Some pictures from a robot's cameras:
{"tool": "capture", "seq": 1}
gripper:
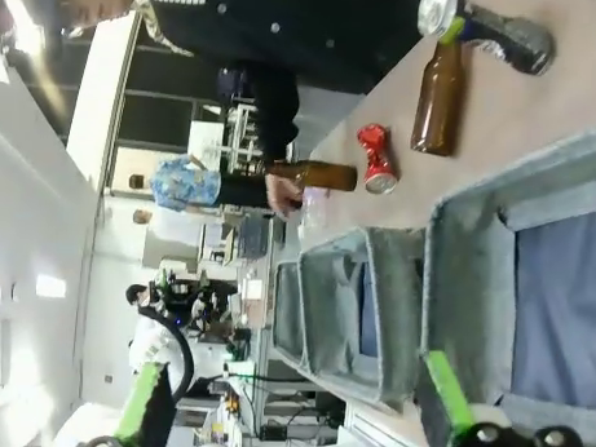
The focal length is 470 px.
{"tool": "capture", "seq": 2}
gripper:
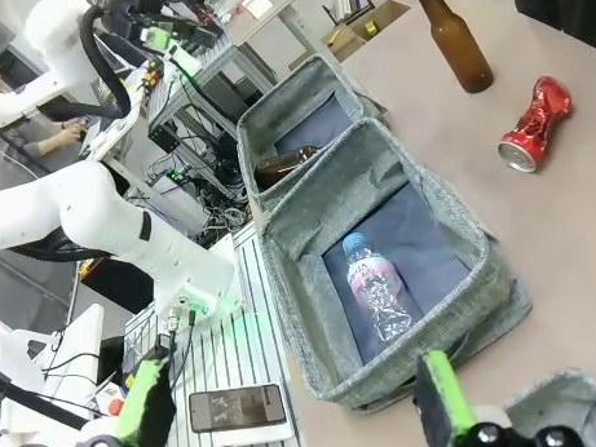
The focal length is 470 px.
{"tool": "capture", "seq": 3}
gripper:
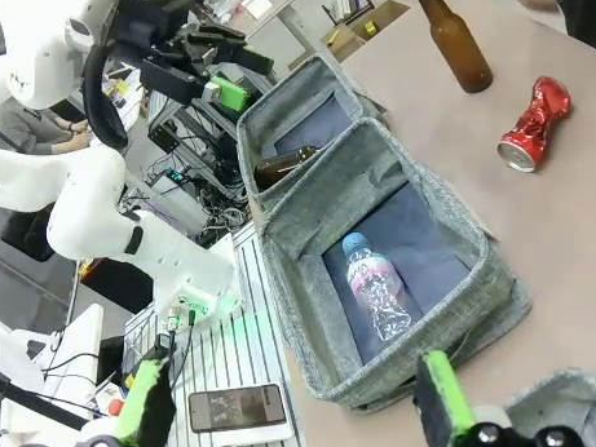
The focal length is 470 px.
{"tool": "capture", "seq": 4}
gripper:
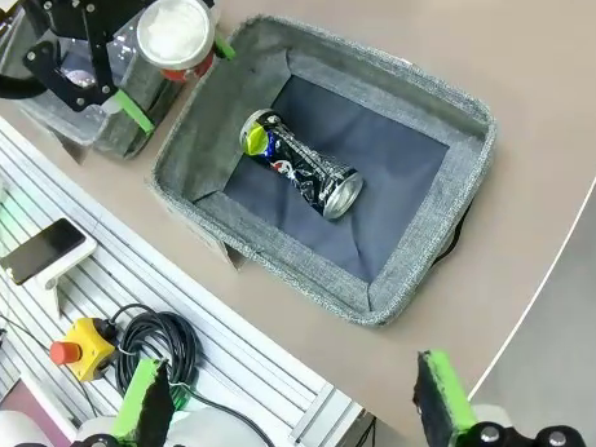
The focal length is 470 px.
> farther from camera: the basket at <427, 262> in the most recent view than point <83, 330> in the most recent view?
No.
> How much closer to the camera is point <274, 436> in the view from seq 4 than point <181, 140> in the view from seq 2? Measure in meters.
1.707 meters.
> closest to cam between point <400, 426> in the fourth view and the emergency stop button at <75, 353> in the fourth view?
Point <400, 426> in the fourth view.
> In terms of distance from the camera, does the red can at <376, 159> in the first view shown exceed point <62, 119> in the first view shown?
No.
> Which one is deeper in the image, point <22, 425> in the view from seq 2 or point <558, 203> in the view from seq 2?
Point <22, 425> in the view from seq 2.
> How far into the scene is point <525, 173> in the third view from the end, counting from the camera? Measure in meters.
0.508 meters.
